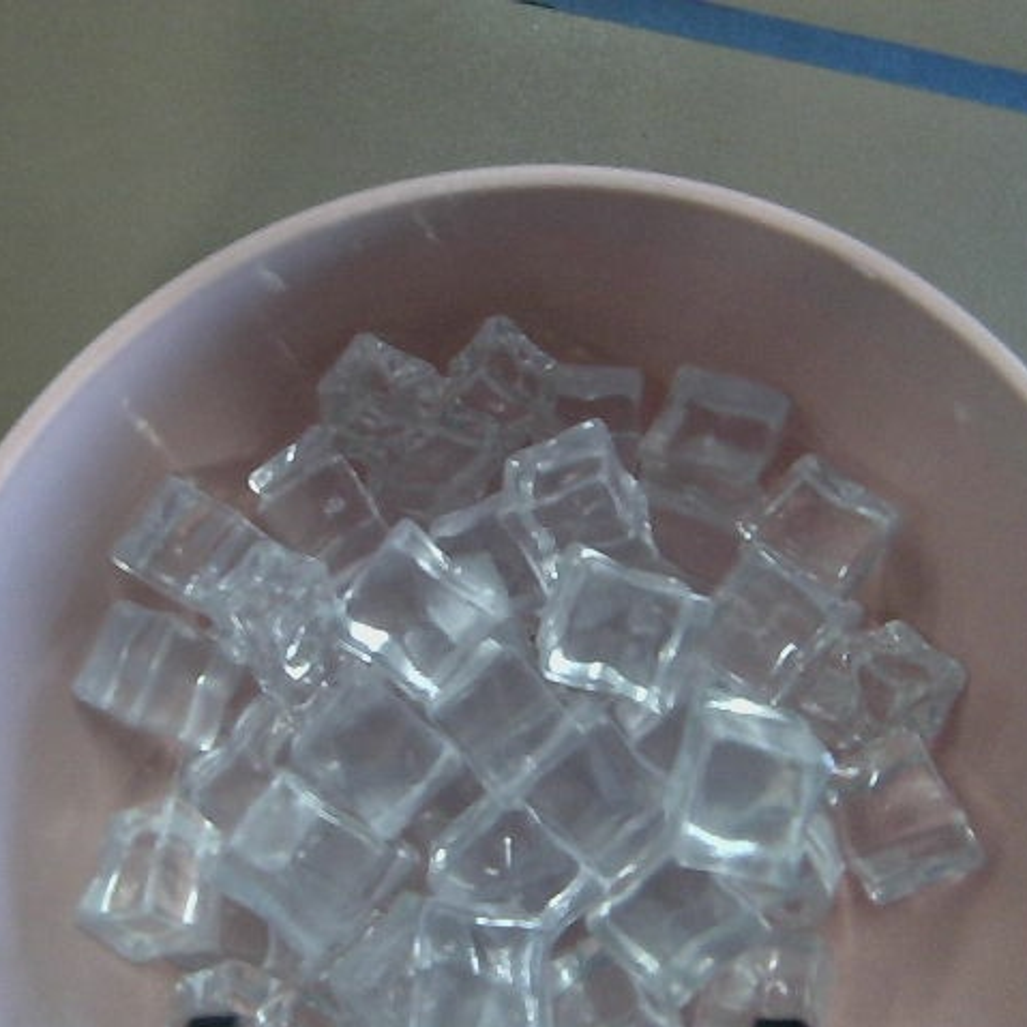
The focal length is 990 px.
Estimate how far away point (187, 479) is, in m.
0.196
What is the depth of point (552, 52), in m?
0.250
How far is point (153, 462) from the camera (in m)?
0.184
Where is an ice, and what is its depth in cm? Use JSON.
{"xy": [908, 837], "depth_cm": 19.1}
